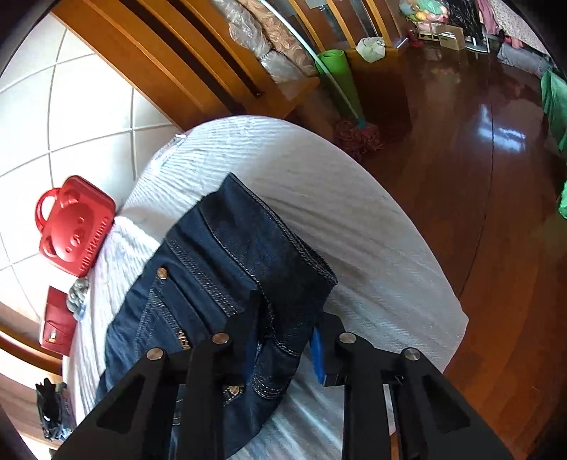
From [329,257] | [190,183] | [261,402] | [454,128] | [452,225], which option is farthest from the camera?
[454,128]

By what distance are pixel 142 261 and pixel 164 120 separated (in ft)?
2.61

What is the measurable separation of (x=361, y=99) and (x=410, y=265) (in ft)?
4.31

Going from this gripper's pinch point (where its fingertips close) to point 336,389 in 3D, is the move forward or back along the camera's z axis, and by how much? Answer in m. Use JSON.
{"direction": "back", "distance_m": 0.024}

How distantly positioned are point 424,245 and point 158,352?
0.499 ft

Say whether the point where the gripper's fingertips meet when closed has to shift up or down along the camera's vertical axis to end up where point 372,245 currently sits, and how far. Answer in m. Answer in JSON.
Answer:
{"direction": "up", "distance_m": 0.033}

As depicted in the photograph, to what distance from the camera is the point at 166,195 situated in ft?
1.19

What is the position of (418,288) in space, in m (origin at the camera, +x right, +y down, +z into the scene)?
(0.081, 0.029, 0.109)

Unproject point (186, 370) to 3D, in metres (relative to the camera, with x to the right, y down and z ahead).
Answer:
(-0.034, 0.047, 0.062)

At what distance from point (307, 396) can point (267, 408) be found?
0.087 feet

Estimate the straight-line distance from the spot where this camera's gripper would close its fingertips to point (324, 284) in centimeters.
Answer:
3.0

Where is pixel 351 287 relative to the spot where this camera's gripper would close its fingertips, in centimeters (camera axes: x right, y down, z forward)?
(4.3, -0.6, 0.3)

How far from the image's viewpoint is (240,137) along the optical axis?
0.31 meters

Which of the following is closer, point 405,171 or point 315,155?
point 315,155

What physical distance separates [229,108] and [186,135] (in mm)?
483

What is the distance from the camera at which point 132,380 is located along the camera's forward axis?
48 millimetres

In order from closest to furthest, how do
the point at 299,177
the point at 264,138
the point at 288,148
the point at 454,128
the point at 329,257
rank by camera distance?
the point at 329,257 < the point at 299,177 < the point at 288,148 < the point at 264,138 < the point at 454,128

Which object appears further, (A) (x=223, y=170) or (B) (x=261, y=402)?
(A) (x=223, y=170)

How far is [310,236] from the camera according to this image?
165 mm

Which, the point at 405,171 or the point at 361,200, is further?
the point at 405,171

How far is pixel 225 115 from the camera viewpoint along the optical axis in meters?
0.83

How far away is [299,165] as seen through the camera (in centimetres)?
20.7

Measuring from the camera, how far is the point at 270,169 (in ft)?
0.75

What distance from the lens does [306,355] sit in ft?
0.41

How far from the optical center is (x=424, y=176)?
0.88m

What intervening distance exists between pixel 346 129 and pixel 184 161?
3.401 ft

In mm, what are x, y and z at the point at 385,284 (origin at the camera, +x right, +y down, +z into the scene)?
(63, 27, 121)
